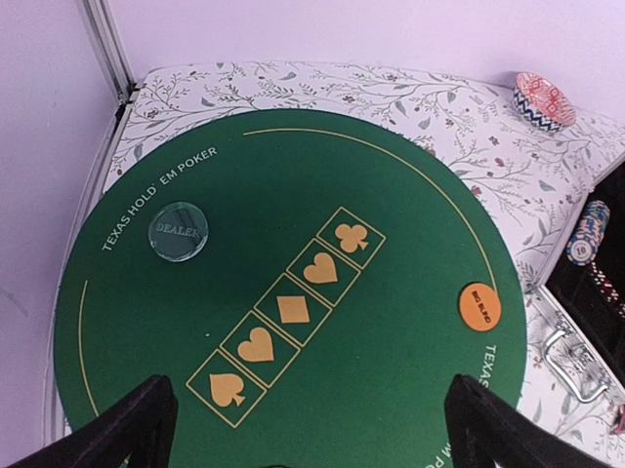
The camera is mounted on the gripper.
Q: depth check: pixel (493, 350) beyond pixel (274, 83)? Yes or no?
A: No
